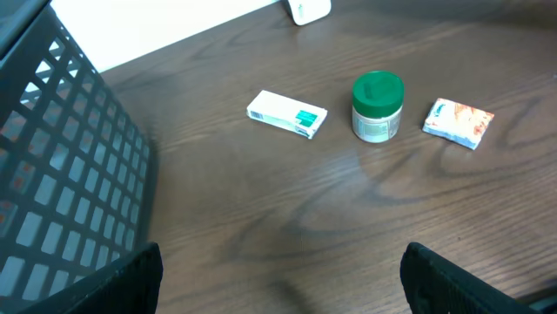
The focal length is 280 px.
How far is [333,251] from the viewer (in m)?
0.350

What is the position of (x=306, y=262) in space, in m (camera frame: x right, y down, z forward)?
(0.032, 0.130, 0.348)

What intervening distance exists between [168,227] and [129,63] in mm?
471

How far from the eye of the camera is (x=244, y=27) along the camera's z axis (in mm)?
658

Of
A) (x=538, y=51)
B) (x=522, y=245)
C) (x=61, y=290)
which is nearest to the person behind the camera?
(x=61, y=290)

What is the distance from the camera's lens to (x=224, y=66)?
23.31 inches

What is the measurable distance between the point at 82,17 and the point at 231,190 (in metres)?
0.520

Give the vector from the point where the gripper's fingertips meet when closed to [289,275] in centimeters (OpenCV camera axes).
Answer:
(1.1, 11.0, 24.9)

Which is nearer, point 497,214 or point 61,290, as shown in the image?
point 61,290

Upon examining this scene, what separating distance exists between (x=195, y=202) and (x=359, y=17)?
498 millimetres

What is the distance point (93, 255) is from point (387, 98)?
1.233 feet

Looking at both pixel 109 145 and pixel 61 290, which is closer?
pixel 61 290

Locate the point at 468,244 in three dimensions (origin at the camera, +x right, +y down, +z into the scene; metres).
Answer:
(0.217, 0.101, 0.323)

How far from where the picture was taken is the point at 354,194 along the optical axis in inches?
15.15

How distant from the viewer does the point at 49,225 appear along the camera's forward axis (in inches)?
9.57

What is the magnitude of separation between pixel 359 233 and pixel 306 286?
9.2cm

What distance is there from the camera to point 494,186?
353mm

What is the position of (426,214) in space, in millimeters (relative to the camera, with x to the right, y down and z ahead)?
(183, 71, 352)

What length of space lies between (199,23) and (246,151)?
41.2 centimetres

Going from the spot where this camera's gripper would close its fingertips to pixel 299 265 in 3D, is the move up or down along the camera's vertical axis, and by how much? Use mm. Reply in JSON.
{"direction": "down", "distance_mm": 99}

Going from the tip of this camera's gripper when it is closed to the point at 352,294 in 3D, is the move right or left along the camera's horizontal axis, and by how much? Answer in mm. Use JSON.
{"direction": "right", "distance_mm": 83}

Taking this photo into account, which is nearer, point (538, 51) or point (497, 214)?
point (497, 214)

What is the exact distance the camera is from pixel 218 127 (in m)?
0.500

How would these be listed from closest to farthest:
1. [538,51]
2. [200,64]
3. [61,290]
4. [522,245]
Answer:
1. [61,290]
2. [522,245]
3. [538,51]
4. [200,64]

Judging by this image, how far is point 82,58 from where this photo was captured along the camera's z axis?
328mm

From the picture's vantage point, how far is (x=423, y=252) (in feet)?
0.272

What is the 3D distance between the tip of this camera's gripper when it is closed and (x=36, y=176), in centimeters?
25.5
